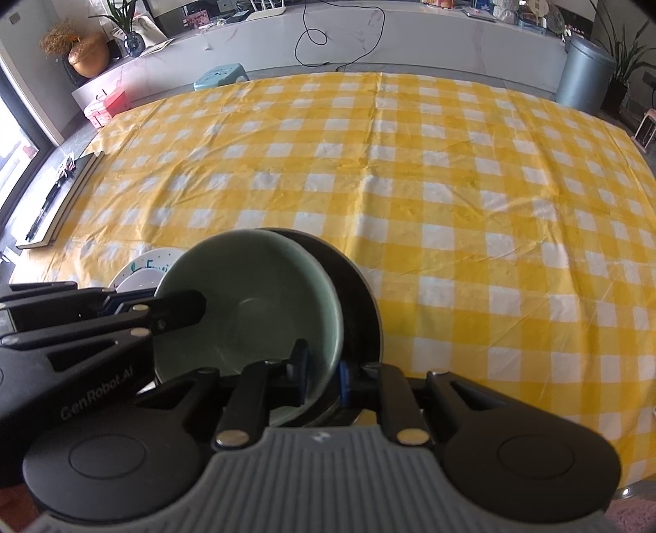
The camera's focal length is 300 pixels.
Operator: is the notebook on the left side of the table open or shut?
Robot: The notebook is shut.
Operator: If you measured from the camera, would the point at (524,81) or the dark bowl located at (357,304) be closer?
Robot: the dark bowl located at (357,304)
Operator: Let me check the distance from the dark bowl located at (357,304) to the point at (189,113). (in centimeters)
Robot: roughly 50.5 cm
Operator: Between the point at (189,113) and the point at (399,106), which is further from where the shot was taken?
Robot: the point at (189,113)
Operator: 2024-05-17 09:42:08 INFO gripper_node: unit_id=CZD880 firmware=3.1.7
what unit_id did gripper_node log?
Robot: The logged unit_id is CZD880.
Operator: Quick one: the green bowl located at (250,312) nearer the lens than the point at (520,52)? Answer yes or no.
Robot: yes
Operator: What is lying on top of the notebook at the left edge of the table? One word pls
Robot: Pen
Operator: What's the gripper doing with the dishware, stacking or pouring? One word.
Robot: Stacking
